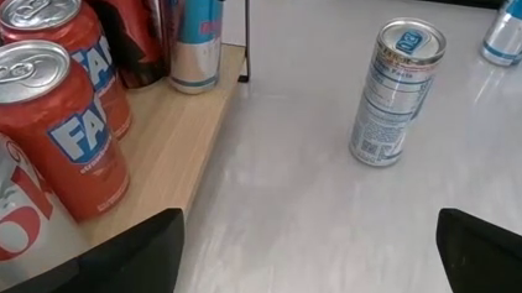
Do I correct left or right to get aligned with the red cans at pixel column 58, row 114? left
What's the distance from my viewpoint to the red cans at pixel column 58, row 114? (Unit: inches) Just the number. 8.7
